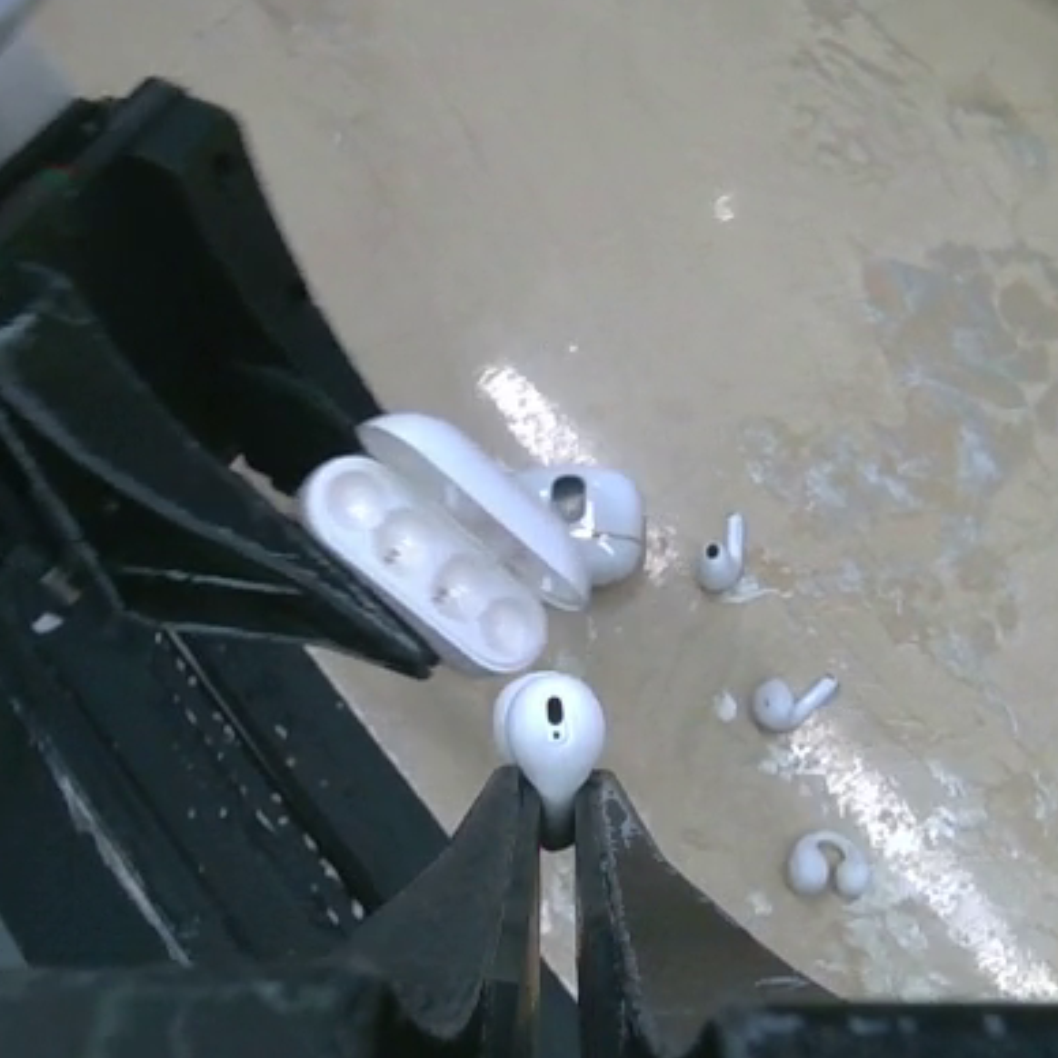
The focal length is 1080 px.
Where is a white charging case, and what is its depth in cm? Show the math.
Pixel: (424, 514)
Edge pixels: (363, 457), (547, 632)
Size in pixels = sqrt((547 - 363)^2 + (632 - 457)^2) = 254 px
Real size ≈ 5.9 cm
Depth = focal length * real size / size in pixels = 1080 * 5.9 / 254 = 25.1 cm
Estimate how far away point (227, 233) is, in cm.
21.8
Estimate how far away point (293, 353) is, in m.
0.24
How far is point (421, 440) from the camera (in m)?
0.23
